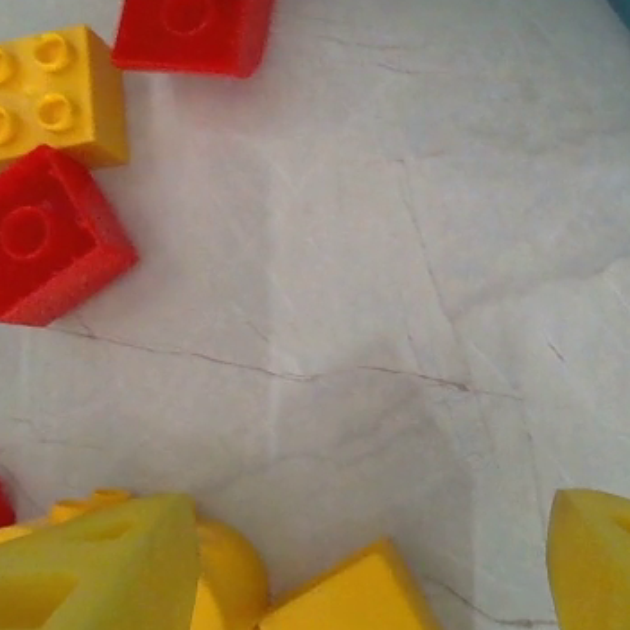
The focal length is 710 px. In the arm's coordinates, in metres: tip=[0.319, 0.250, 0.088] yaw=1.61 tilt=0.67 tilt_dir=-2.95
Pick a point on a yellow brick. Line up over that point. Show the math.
Yellow brick: pixel (343, 620)
Where the gripper would land: (408, 476)
Gap right in the image ≈ -0.013 m
Gap up in the image ≈ -0.029 m
Image right, in the arm's axes = (cos(yaw), sin(yaw)) = (cos(1.61), sin(1.61)) = (-0.039, 0.999)
Image up, in the arm's axes = (-sin(yaw), cos(yaw)) = (-0.999, -0.039)
Move = gap right * image right + gap up * image up = -0.013 * (-0.039, 0.999) + (-0.029) * (-0.999, -0.039) = (0.029, -0.012) m
New position = tip + move = (0.319, 0.250) + (0.029, -0.012) = (0.348, 0.238) m
Length of the move = sqrt(0.029^2 + (-0.012)^2) = 0.031 m
Already lined up (within 0.02 m)? 0.031 >= 0.02, so no
